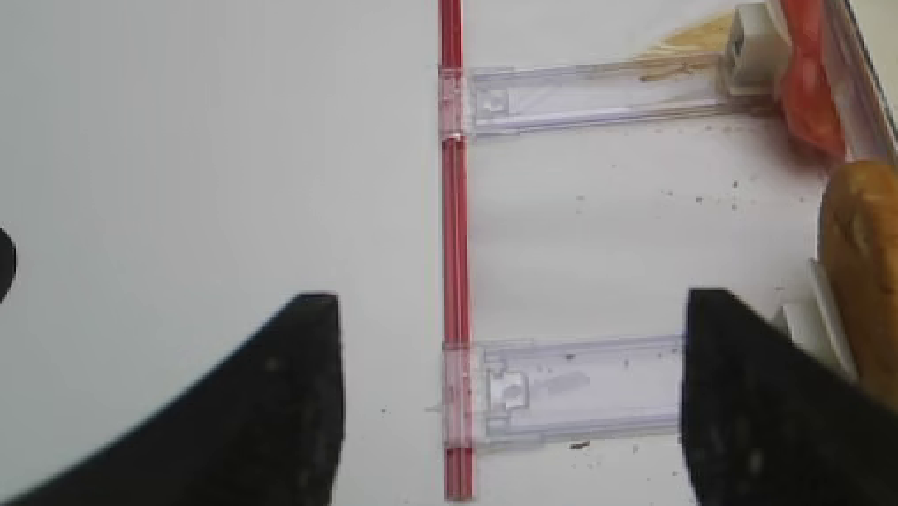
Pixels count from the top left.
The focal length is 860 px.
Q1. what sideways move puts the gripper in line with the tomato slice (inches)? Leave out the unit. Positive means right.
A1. 4.8

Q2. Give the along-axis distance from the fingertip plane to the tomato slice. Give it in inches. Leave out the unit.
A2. 9.1

